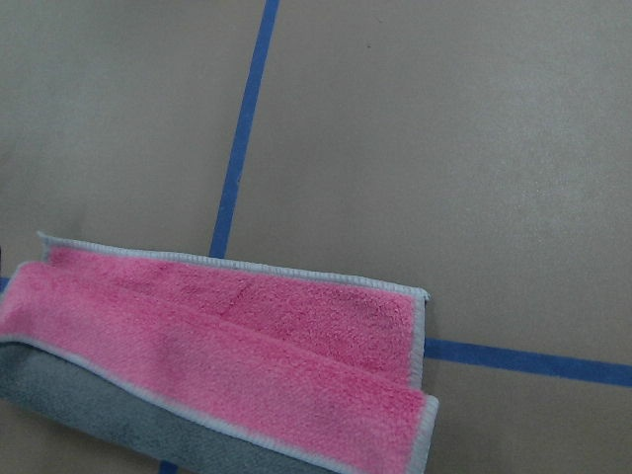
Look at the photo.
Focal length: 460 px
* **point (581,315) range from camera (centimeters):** 22.5
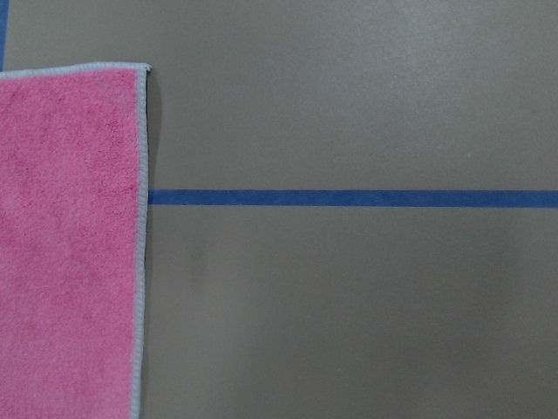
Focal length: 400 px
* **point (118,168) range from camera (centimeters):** 26.9
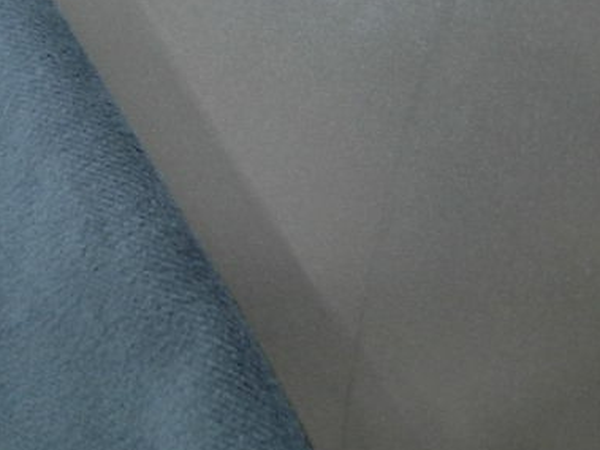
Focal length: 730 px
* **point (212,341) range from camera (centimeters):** 18.7
